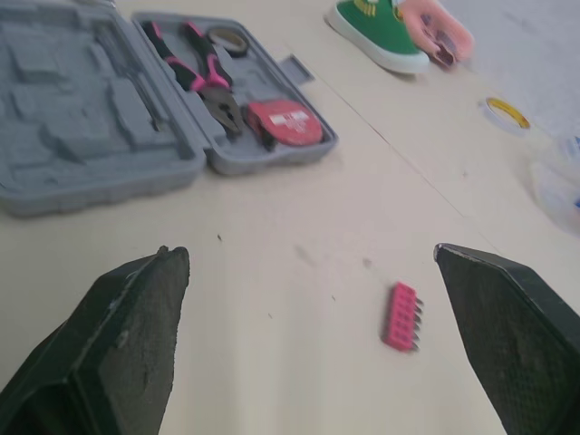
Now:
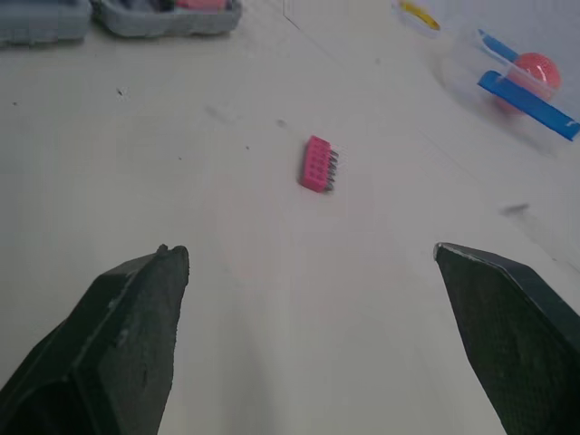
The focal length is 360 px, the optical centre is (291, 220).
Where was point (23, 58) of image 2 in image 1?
[143, 206]
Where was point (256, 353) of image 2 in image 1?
out of view
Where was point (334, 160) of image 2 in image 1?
[419, 311]
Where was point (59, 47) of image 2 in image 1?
[173, 191]
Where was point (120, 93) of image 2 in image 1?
[219, 238]
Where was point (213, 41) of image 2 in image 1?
[305, 168]
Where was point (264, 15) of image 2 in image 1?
[353, 131]
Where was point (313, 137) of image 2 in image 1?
[399, 284]
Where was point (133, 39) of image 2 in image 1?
[235, 174]
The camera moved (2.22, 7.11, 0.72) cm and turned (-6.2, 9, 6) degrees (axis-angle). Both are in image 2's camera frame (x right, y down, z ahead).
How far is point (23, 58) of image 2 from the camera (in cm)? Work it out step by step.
Match in image 1: (143, 206)
Lens distortion: small
Without the rotation = (143, 206) rotated by (6.2, -9, -6) degrees = (67, 184)
Shift in y = 184 - 58 = 126 px
Pixels from centre = 184 - 220 = -36 px
Depth = (focal length * move down - pixels from centre * move ahead) / shift = (360 * 7.11 - (-36) * 0.72) / 126 = (2559.6 - (-25.92)) / 126 = 2585.52 / 126 = 20.5 cm
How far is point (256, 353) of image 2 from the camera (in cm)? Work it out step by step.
Match in image 1: out of view, so can't triangulate
Estimated depth ≈ 15.7 cm
